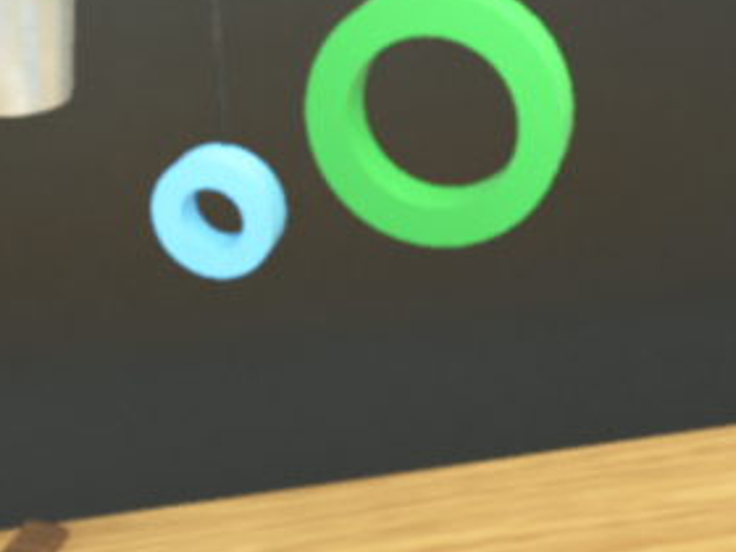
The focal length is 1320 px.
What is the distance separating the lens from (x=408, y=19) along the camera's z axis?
0.549m

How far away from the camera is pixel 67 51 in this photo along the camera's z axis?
67.0 cm

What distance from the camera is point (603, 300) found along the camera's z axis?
3.689 feet

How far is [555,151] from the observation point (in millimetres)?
554

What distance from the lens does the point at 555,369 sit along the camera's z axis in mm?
1143

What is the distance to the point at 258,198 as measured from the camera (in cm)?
60.9

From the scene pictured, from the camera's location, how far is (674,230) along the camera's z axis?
43.74 inches

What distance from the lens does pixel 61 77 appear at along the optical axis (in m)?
0.671
